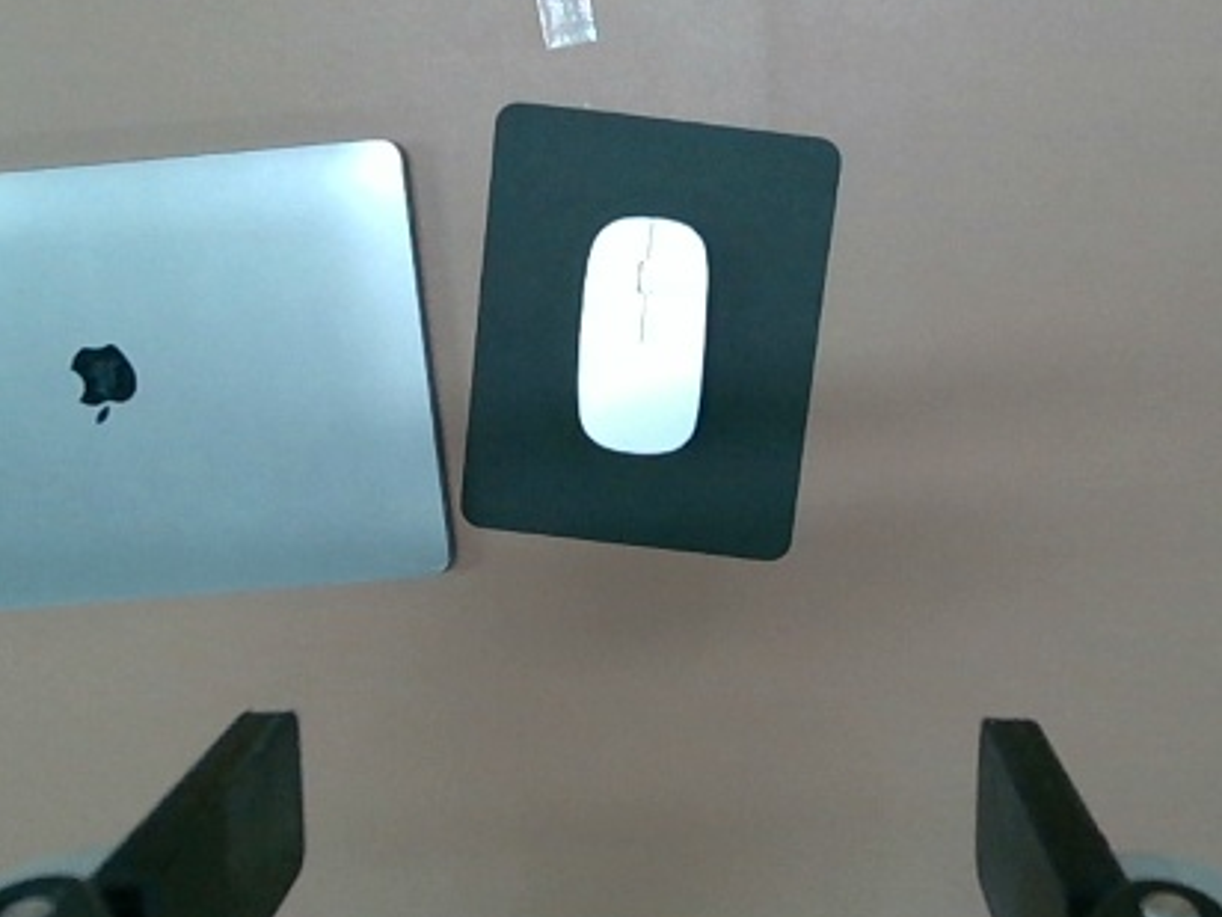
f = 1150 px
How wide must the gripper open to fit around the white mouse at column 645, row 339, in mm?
59

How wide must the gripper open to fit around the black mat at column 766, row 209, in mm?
162

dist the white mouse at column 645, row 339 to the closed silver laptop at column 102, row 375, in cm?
25.9

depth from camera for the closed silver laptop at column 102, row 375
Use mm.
545

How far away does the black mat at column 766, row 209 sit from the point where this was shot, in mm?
543

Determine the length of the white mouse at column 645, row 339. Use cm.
11.3

